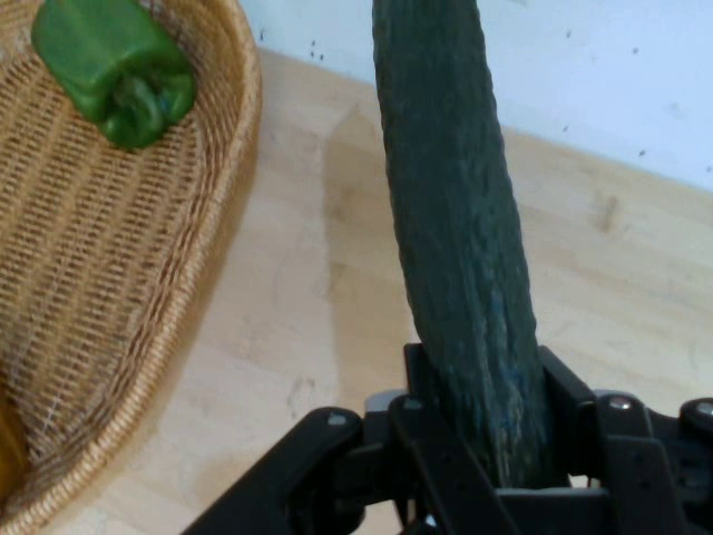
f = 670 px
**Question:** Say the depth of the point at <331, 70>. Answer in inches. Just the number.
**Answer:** 16.7

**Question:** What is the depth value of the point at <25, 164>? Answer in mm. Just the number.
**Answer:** 406

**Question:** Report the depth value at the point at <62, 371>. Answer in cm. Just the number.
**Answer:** 36.0

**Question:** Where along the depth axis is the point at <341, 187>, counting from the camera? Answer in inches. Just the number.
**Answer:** 15.5

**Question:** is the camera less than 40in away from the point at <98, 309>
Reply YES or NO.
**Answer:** YES

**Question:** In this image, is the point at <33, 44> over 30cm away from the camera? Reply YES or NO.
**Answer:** YES

